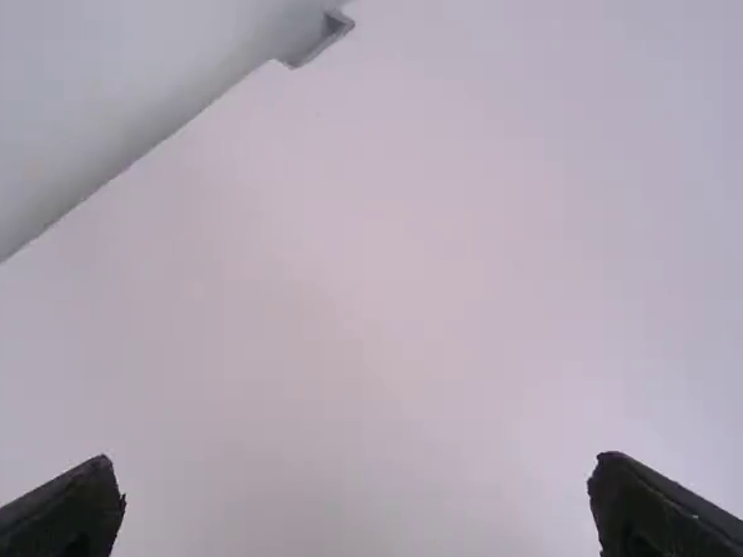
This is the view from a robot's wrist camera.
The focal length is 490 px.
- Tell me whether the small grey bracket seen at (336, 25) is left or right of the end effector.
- My answer: left.
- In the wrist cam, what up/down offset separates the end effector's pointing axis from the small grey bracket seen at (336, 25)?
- Around 4.1 inches up, I think.
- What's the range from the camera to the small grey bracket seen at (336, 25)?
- Looks like 15.7 inches.
